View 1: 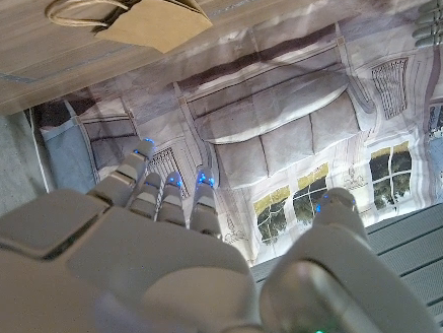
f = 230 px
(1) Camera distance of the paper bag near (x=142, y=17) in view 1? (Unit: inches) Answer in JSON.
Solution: {"result_in": 11.8}
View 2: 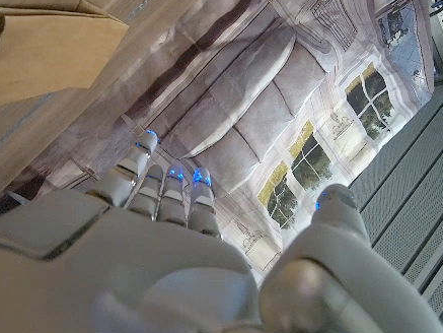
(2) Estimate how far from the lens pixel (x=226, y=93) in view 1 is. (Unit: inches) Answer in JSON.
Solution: {"result_in": 28.3}
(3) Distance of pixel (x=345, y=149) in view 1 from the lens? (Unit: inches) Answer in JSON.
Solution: {"result_in": 35.8}
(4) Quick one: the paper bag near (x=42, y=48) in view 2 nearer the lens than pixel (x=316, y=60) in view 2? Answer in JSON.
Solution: {"result": true}
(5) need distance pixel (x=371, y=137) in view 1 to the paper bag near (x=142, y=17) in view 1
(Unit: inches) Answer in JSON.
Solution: {"result_in": 36.2}
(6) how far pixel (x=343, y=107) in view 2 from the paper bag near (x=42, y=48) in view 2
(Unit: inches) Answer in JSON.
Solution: {"result_in": 38.0}
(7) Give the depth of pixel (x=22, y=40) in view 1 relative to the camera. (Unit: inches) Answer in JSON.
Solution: {"result_in": 10.2}
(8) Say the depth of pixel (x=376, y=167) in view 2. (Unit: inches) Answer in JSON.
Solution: {"result_in": 74.7}
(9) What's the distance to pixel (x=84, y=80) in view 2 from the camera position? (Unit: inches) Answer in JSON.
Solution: {"result_in": 12.1}
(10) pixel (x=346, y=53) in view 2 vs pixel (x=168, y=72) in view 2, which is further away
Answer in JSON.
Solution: {"result": "pixel (x=346, y=53) in view 2"}
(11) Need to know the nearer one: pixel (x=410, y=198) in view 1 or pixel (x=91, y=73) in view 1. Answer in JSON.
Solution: {"result": "pixel (x=91, y=73) in view 1"}
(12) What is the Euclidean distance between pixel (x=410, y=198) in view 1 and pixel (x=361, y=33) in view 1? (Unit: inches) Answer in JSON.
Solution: {"result_in": 26.2}
